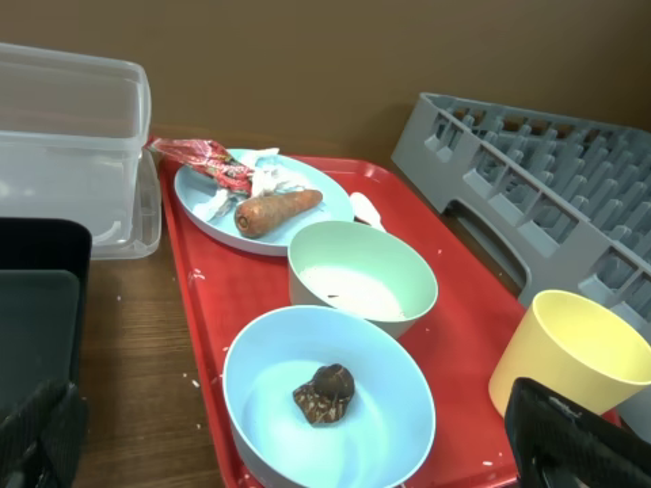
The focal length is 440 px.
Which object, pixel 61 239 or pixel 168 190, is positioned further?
pixel 168 190

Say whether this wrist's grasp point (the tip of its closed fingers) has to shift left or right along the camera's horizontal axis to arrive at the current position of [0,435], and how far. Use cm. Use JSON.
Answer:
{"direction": "left", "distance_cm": 4.5}

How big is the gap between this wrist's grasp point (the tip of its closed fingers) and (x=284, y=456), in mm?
172

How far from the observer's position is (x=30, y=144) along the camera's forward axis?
10.25 inches

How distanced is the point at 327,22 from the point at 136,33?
9.14 inches

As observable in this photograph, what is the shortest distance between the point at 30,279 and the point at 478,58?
638 mm

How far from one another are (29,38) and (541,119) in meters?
0.732

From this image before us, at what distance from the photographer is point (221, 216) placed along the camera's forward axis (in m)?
0.415

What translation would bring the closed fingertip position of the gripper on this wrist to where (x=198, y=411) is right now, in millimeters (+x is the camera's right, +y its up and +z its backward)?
(-69, -67, -165)

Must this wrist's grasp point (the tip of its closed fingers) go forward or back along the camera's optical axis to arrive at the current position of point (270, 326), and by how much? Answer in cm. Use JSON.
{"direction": "forward", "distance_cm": 17.6}

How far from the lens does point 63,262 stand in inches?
12.19

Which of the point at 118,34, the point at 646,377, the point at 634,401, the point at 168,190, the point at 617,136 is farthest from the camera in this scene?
the point at 617,136

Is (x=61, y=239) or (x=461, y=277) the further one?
(x=461, y=277)

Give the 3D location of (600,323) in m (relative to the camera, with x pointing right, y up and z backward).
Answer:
(0.188, -0.054, -0.312)

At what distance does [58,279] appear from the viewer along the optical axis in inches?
12.07

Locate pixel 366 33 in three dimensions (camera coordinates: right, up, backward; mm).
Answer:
(53, 276, -581)

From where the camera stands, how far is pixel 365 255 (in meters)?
0.389

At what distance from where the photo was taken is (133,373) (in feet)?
0.876

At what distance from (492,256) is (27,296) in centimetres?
44.4

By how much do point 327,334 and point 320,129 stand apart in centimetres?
42.1

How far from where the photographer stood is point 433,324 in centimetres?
37.9

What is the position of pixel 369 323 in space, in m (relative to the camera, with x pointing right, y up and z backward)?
(0.028, -0.051, -0.284)

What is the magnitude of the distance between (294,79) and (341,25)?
0.290ft

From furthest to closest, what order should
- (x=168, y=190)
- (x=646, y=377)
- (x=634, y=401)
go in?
(x=168, y=190) → (x=634, y=401) → (x=646, y=377)

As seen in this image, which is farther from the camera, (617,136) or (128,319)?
(617,136)

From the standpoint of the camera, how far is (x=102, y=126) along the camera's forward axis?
436 mm

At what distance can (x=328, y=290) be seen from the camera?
358mm
